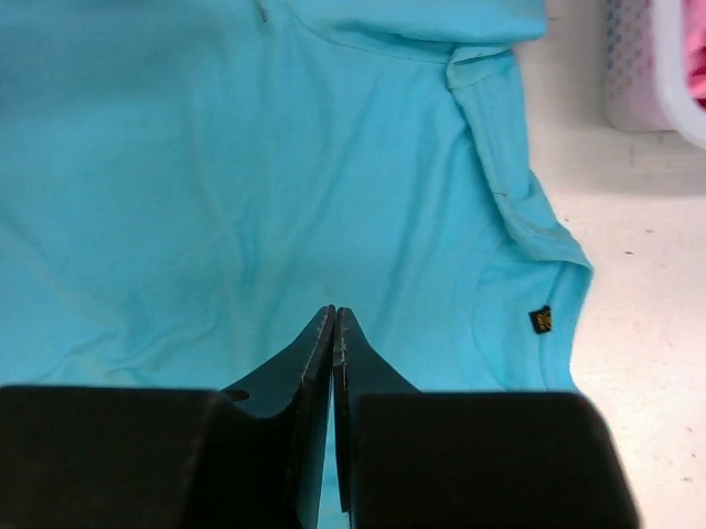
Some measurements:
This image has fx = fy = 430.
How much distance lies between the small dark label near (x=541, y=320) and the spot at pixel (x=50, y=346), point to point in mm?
Close to 335 mm.
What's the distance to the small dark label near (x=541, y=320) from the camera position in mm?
Looks like 299 mm.
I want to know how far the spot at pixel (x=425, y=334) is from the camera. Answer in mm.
300 mm, roughly.
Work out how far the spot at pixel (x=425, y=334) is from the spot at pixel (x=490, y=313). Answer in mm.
The distance is about 48 mm.
